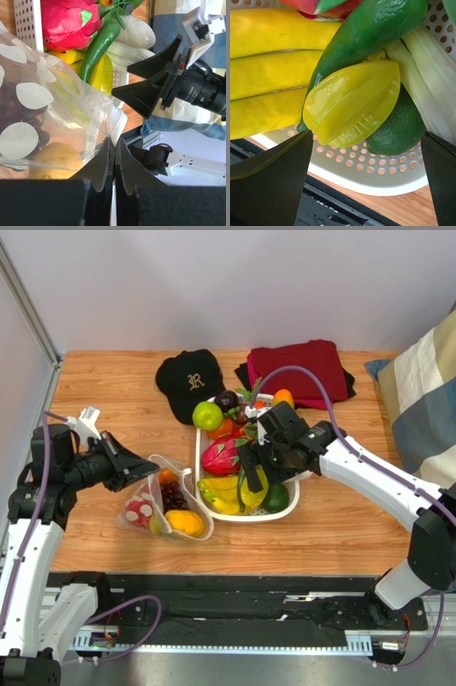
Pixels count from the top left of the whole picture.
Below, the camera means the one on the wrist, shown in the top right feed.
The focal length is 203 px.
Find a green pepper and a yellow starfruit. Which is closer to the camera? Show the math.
Green pepper: at (366, 28), depth: about 12.4 cm
Yellow starfruit: at (351, 103), depth: about 14.7 cm
Depths: 12.4 < 14.7
Closer to the camera: green pepper
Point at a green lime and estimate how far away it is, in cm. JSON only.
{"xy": [397, 129], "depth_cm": 19.5}
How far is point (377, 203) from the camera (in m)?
0.323
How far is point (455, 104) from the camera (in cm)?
12.9
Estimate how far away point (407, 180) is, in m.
0.193
